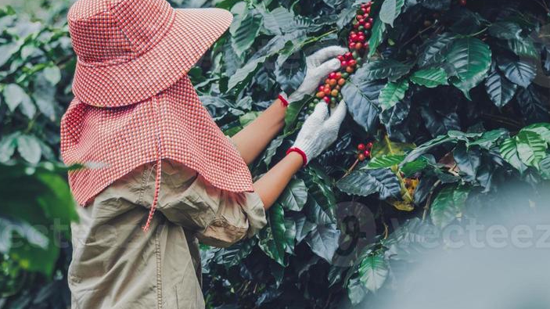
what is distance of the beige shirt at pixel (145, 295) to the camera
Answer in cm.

239.7 cm

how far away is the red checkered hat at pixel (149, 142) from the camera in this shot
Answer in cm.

232.1 cm

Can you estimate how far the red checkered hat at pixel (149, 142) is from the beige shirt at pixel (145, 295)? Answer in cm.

28.5 cm

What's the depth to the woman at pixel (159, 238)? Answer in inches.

94.8 in

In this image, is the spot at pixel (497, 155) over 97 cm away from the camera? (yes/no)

yes

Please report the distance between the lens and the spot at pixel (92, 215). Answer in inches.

93.2 in

